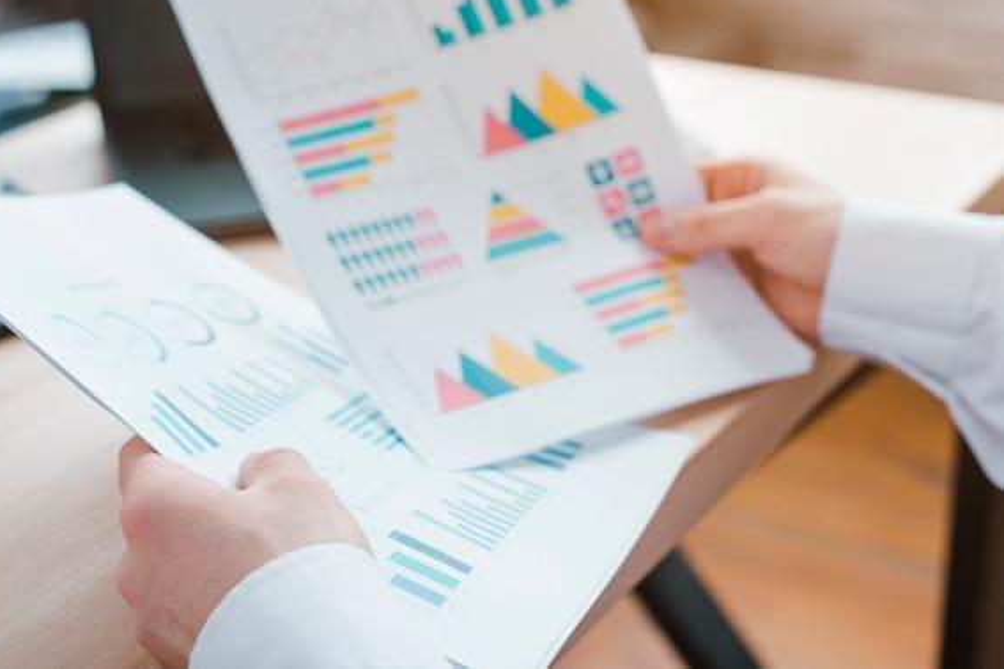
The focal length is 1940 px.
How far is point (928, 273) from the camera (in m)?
1.04
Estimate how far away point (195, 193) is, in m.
1.19
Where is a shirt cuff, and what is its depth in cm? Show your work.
Position in the image: (903, 285)
Endpoints: (873, 356), (935, 211)
Size in the image = √((935 − 873)² + (356 − 211)²) = 158 px
Physical size ≈ 8.5 cm
Depth = focal length × physical size / size in the image = 1940 × 8.5 / 158 = 104.4 cm
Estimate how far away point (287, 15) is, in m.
1.01
